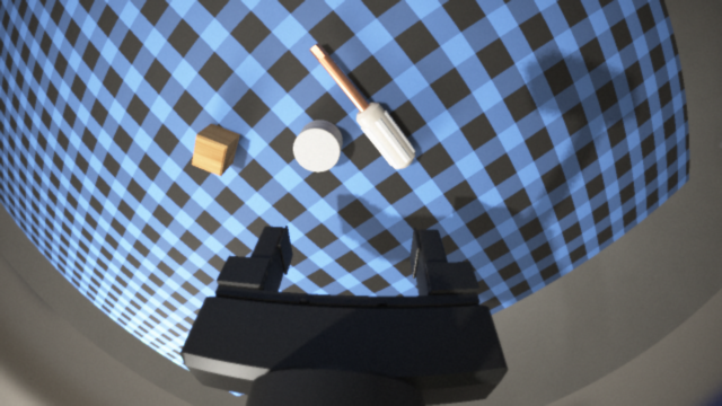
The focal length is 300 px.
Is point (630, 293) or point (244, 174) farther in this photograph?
point (630, 293)

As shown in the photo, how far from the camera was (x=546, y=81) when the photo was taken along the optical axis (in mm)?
189

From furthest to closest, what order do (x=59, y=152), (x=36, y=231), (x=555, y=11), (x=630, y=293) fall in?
1. (x=630, y=293)
2. (x=36, y=231)
3. (x=59, y=152)
4. (x=555, y=11)

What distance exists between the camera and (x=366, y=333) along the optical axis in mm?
108

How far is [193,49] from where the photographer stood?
18.4cm

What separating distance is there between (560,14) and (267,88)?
9.10 inches

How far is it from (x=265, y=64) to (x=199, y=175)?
4.75 inches

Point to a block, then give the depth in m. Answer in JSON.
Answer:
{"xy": [214, 149], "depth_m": 0.201}

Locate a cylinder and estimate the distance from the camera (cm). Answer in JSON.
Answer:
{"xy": [318, 146], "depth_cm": 20.6}

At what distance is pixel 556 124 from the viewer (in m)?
0.207

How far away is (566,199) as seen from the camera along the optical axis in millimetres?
246

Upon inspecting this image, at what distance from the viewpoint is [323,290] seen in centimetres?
32.1

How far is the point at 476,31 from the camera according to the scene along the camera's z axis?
174mm

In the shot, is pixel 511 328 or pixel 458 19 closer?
pixel 458 19

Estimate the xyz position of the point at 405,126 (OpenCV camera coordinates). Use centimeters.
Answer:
(3.3, -5.7, 21.7)

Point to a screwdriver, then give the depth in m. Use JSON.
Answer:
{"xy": [371, 116], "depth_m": 0.194}

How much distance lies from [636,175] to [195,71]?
1.433 feet

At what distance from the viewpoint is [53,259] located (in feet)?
1.152

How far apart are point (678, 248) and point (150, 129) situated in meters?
2.760

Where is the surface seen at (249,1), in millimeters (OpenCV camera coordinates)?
(-78, -142, 167)
